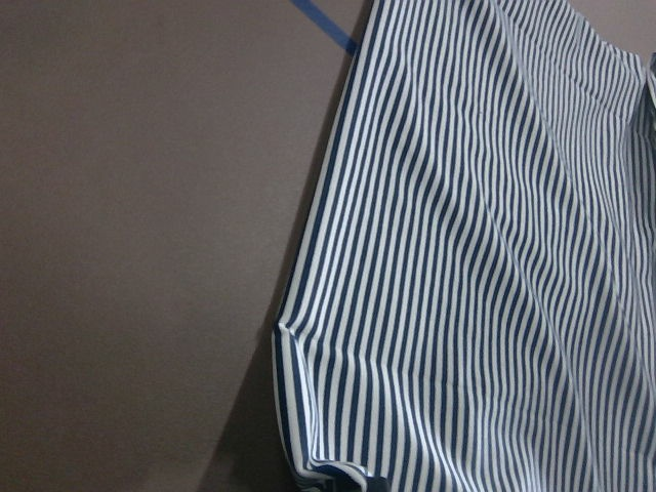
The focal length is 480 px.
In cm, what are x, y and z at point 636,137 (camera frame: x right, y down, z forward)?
(26.0, -9.4, 40.2)

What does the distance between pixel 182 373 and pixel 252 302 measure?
0.037 metres

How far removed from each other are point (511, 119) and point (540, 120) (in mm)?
21

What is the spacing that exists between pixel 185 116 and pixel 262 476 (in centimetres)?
14.3

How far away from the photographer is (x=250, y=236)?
0.645 feet

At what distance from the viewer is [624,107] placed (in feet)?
1.339

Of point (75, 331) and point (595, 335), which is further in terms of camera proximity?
point (595, 335)

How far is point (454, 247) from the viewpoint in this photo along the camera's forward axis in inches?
10.06

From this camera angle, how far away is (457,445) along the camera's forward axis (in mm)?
219

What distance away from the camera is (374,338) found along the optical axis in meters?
0.214

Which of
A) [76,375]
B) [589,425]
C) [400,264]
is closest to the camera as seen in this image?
[76,375]

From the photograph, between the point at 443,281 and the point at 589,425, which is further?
the point at 589,425

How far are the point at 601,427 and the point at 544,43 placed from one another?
0.906ft

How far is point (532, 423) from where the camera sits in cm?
25.3

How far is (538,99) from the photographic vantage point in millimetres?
336

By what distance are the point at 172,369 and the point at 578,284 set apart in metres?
0.250

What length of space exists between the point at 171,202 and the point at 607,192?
323 mm

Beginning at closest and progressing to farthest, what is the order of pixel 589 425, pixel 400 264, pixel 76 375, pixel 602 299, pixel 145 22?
pixel 76 375 → pixel 145 22 → pixel 400 264 → pixel 589 425 → pixel 602 299

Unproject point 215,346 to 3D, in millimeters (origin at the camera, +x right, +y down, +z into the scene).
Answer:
(-42, 37, 178)

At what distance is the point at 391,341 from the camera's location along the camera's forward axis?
0.715 feet

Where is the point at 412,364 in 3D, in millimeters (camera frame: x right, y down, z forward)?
(39, 53, 220)

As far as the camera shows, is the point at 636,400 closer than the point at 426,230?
No

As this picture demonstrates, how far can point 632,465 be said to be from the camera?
0.932 ft
